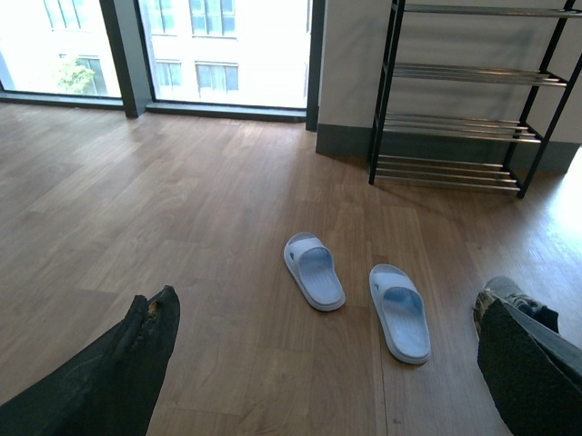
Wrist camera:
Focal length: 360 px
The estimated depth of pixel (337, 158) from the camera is 1.37m.
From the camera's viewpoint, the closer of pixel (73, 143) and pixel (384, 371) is pixel (384, 371).
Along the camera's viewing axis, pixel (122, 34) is 1.57m out.
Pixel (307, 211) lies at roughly 1.07m from the camera.
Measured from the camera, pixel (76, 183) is 1.20m away.
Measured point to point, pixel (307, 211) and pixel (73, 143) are 1.07m apart.
